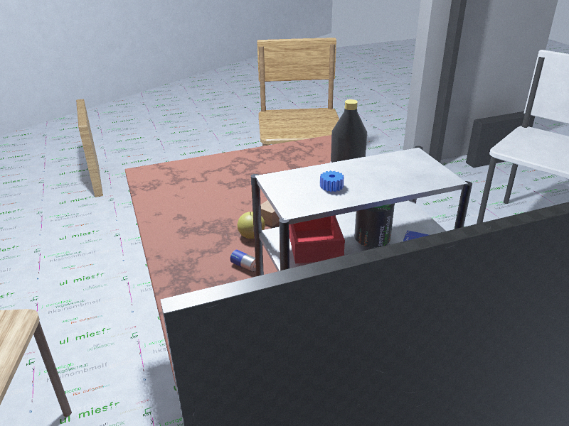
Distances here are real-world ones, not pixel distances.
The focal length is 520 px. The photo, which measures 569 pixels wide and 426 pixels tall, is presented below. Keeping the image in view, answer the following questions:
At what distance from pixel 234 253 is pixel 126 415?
0.94 metres

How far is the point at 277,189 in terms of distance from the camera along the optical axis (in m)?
0.97

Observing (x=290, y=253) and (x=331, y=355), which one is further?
(x=290, y=253)

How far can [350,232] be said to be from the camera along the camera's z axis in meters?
1.07

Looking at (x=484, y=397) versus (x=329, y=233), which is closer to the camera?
(x=484, y=397)

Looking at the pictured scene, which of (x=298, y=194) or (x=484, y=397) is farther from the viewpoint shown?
(x=298, y=194)

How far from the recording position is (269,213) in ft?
4.38

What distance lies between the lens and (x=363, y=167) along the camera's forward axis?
1037 mm

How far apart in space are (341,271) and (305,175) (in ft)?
1.64

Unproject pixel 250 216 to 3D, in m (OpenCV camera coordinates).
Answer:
(-0.085, 0.008, 1.280)

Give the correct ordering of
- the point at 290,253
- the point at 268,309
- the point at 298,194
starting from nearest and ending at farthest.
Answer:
the point at 268,309 < the point at 298,194 < the point at 290,253

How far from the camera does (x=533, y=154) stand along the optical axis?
2.42 m

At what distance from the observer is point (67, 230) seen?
108.72 inches

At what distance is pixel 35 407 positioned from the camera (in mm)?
1815

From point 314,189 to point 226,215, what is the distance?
0.49m

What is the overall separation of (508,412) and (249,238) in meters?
0.71

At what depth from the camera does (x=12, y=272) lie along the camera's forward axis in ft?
8.06

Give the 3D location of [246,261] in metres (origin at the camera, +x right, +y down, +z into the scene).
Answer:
(-0.086, 0.111, 1.182)

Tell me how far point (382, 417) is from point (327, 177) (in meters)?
0.43

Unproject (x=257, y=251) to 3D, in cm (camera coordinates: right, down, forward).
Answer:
(-5.8, 8.2, 110.1)

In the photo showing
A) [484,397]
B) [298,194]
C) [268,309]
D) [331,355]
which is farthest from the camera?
[298,194]

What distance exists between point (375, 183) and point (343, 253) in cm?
14.6

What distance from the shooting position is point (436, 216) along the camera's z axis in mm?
2834
